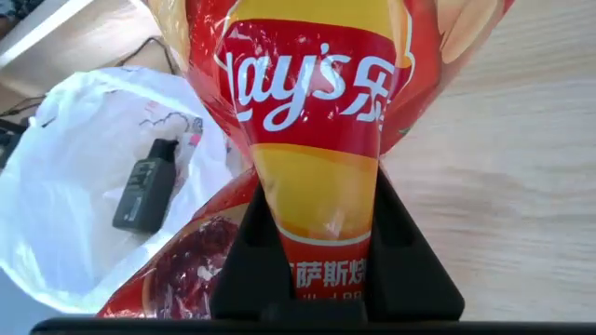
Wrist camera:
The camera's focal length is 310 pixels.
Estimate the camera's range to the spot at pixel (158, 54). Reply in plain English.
Along the camera's viewing axis, the spot at pixel (158, 54) is 634 millimetres out.
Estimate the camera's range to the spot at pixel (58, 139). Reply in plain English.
Along the camera's viewing axis, the spot at pixel (58, 139) is 402 millimetres out.
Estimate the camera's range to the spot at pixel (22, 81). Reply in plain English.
Along the camera's viewing axis, the spot at pixel (22, 81) is 980 millimetres out.
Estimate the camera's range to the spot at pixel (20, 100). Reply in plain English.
Along the camera's viewing axis, the spot at pixel (20, 100) is 970 millimetres out.
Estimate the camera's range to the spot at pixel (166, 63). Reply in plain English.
Along the camera's viewing axis, the spot at pixel (166, 63) is 599 millimetres out.
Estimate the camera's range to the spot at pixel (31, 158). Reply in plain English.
Along the camera's viewing axis, the spot at pixel (31, 158) is 385 millimetres out.
